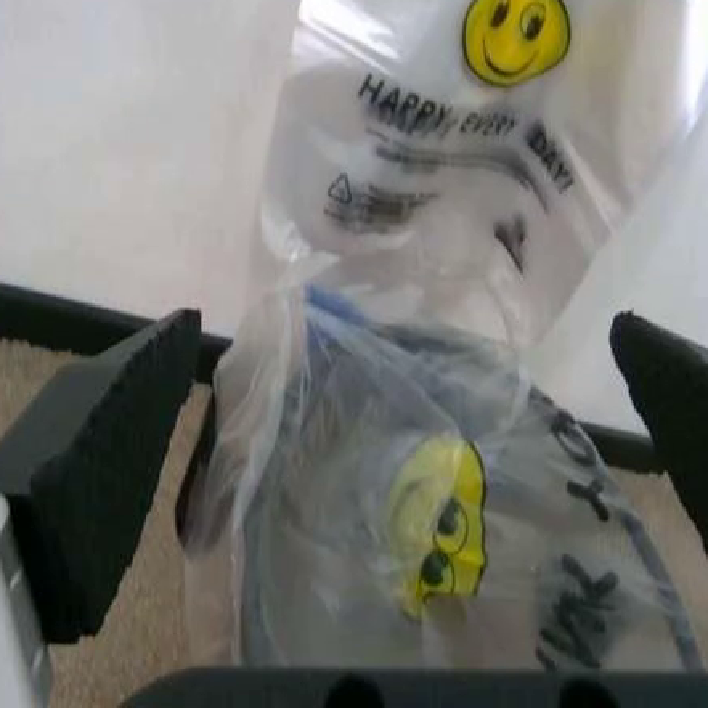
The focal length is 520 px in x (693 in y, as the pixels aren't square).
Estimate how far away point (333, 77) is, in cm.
35.2
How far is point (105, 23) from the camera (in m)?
0.36
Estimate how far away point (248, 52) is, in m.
0.38
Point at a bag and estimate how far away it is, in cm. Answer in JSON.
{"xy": [487, 97], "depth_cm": 39.1}
